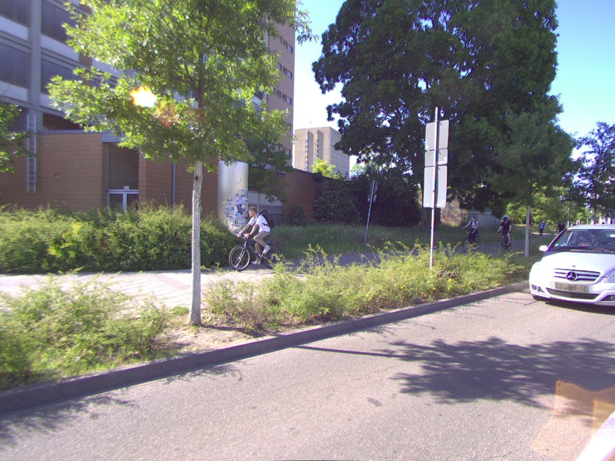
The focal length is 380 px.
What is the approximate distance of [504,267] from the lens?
9.43m

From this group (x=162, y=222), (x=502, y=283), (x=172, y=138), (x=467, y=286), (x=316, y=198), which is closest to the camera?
(x=172, y=138)

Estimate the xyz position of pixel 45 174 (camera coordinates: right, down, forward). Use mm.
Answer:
(-12820, -2626, 19001)

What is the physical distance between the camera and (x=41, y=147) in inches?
749

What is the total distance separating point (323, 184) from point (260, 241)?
22.2 meters

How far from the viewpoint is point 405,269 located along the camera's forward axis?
8248 mm

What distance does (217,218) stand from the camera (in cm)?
1204

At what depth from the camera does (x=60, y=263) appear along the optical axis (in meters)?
9.19

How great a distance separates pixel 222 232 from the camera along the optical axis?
37.0 feet

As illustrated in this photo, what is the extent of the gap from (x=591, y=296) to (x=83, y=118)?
868 cm

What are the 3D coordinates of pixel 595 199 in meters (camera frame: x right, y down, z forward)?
(15.52, -1.59, 20.10)

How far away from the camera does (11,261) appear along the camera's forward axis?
9.00m

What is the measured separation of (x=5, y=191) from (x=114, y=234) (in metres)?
14.7

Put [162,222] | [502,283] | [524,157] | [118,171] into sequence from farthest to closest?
[118,171] > [524,157] > [162,222] > [502,283]

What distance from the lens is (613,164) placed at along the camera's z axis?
19.7 m

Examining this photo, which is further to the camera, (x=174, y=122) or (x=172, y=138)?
(x=172, y=138)

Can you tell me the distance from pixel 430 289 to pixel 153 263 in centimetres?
674

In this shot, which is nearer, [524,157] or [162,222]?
[162,222]

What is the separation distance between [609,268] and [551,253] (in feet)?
3.92

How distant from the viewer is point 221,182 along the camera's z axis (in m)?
11.9

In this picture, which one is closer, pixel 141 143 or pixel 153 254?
pixel 141 143

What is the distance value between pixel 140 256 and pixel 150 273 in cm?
75

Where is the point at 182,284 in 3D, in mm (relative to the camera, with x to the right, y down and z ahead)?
(-2569, 1080, 7946)
